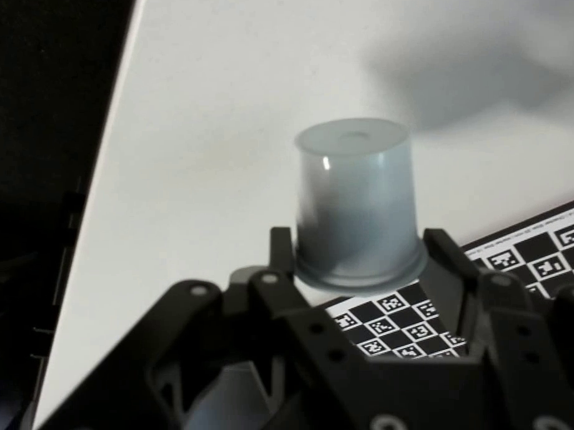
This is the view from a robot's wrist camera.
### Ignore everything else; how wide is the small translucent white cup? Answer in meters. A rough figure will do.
roughly 0.04 meters

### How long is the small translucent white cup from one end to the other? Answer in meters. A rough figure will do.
roughly 0.06 meters

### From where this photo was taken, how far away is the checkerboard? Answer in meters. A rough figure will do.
roughly 0.29 meters

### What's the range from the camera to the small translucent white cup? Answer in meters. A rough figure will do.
roughly 0.14 meters

